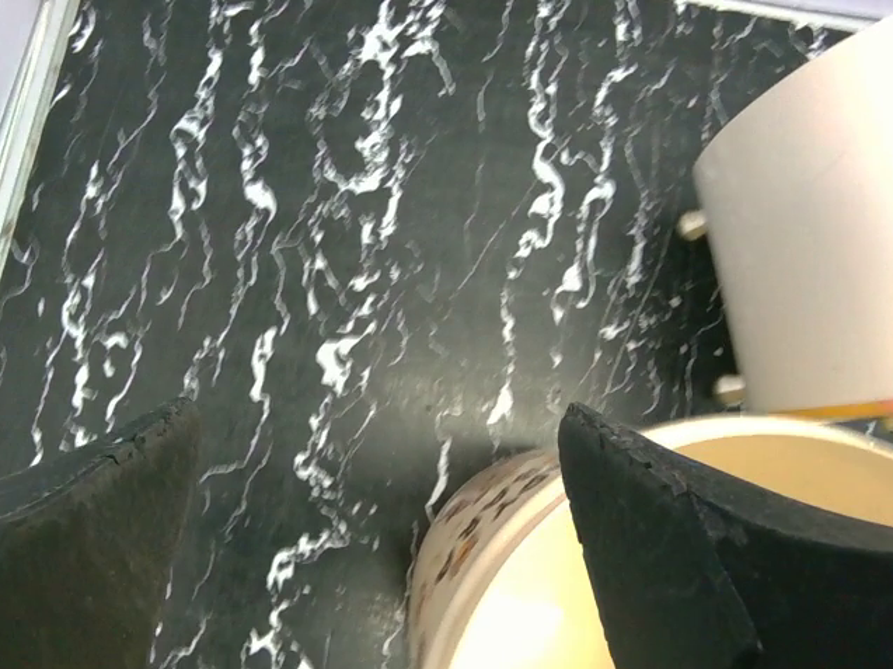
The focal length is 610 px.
teleop check: sideways distance from claw to the cream cylinder at column 855, row 253? Reply in plain English.
Estimate: 21.5cm right.

What is the remaining forward travel for the fingers to reach the cream cylinder at column 855, row 253? Reply in plain English.
That'd be 12.3cm.

